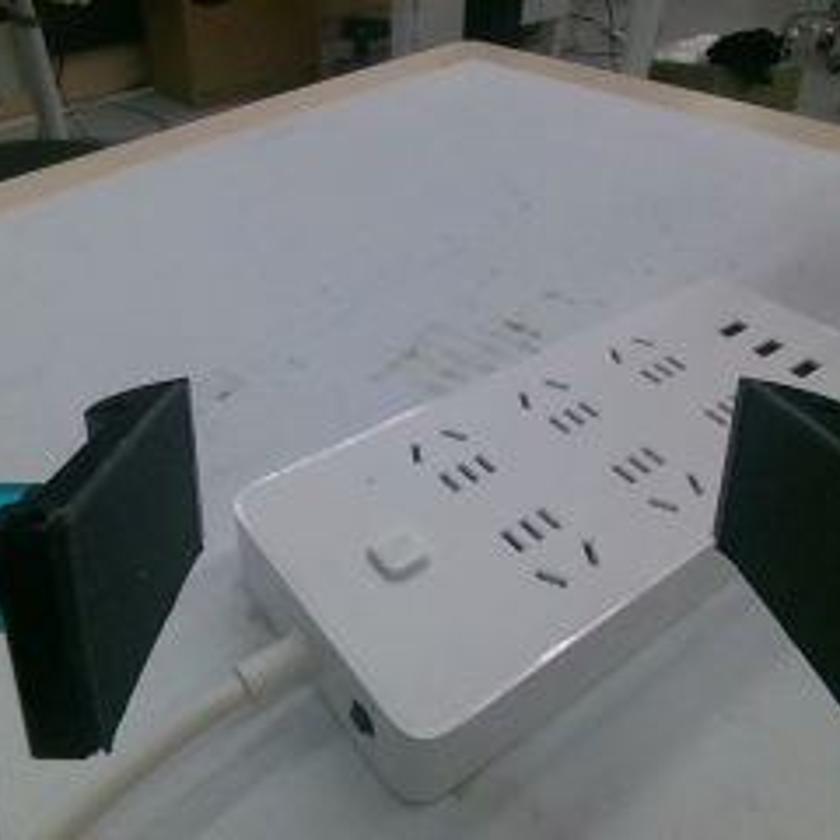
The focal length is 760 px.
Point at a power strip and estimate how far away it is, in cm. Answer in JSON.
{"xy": [477, 547], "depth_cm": 19.1}
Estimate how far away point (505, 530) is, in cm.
19.5
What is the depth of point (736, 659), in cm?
20.1
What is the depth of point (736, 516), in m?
0.108
